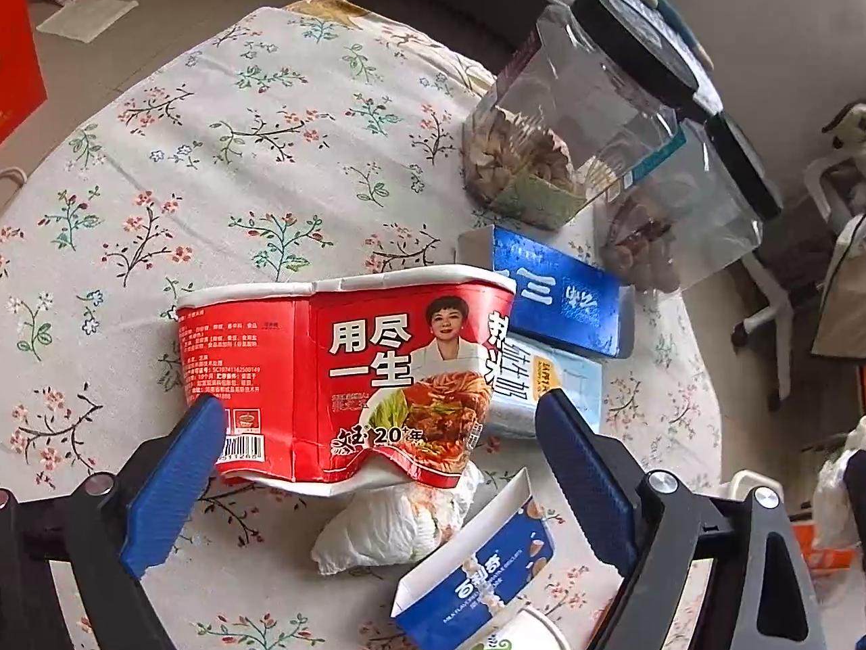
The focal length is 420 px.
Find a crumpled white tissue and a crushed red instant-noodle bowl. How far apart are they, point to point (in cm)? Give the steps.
Crumpled white tissue: pixel (390, 521), depth: about 16.2 cm
Crushed red instant-noodle bowl: pixel (349, 379), depth: about 15.1 cm
Difference across the image: about 7.0 cm
Depth difference = 16.2 - 15.1 = 1.1 cm
Total distance = sqrt(difference across the image^2 + depth difference^2) = sqrt(7.0^2 + 1.1^2) = 7.1 cm
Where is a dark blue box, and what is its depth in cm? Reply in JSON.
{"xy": [559, 298], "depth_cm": 22.6}
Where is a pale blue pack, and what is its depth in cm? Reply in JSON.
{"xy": [579, 381], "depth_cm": 21.9}
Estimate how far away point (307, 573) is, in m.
0.16
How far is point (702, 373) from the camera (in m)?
0.34
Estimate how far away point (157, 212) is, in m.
0.21
